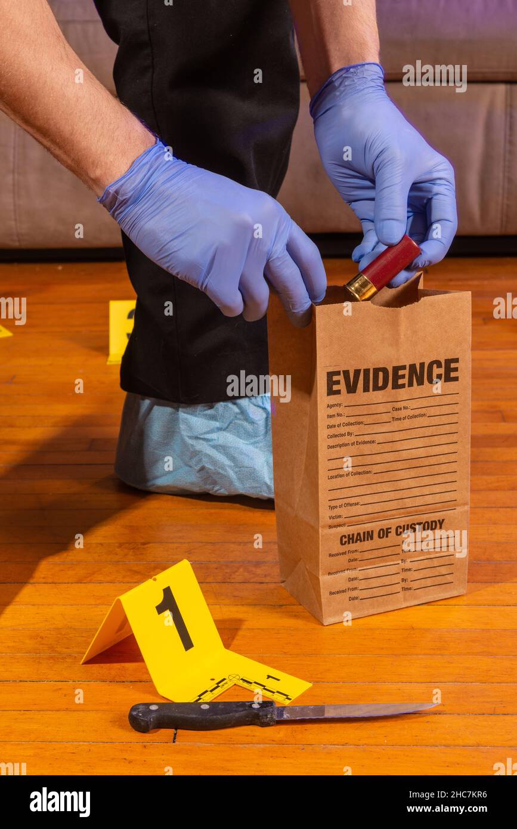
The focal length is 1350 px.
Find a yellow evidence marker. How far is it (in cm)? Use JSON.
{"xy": [185, 642], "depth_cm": 102.2}
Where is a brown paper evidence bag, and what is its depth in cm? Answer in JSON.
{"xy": [372, 450], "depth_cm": 104.3}
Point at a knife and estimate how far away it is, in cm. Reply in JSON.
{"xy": [253, 714], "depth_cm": 94.1}
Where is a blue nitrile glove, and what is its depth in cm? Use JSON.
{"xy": [216, 235], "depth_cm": 99.0}
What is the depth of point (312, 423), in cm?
103.3
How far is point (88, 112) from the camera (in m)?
0.981
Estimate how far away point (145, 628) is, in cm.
99.6
